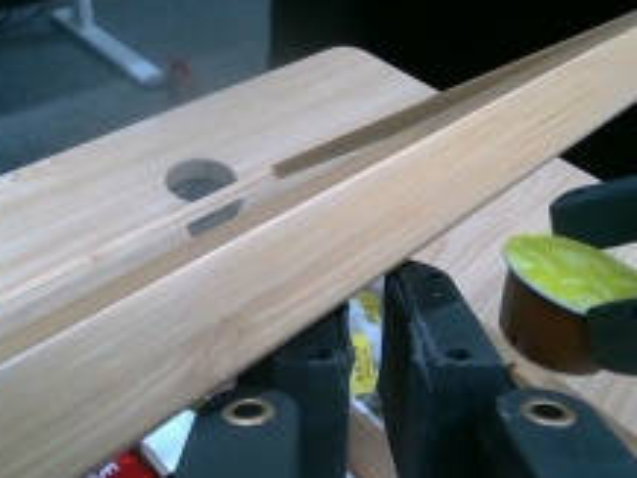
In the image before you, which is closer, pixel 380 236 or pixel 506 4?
pixel 380 236

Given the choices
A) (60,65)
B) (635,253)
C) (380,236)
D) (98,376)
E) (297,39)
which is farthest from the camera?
(60,65)

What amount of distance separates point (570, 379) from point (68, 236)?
0.31 metres

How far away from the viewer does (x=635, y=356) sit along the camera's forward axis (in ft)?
0.58

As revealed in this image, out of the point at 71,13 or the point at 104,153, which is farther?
the point at 71,13

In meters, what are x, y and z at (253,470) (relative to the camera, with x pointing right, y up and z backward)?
(-0.006, -0.022, -0.060)

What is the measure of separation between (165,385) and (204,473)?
1.5 cm

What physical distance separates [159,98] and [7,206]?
136.3cm

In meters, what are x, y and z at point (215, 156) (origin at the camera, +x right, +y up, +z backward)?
(-0.077, 0.061, -0.477)

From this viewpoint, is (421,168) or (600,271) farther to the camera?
(600,271)

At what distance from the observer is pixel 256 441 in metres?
0.06

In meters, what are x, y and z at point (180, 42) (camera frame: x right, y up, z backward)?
(-0.420, 0.594, -1.951)

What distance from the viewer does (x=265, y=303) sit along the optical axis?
0.259 feet

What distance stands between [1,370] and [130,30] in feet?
6.83

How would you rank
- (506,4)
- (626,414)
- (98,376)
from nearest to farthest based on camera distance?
1. (98,376)
2. (626,414)
3. (506,4)

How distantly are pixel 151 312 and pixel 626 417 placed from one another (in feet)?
1.15

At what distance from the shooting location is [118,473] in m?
0.21

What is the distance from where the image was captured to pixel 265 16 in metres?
2.15

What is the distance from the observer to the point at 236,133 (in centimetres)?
50.3

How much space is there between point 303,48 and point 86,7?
0.76m

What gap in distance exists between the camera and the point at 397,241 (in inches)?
3.59

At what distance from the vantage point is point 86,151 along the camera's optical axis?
18.21 inches

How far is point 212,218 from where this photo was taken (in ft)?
1.01
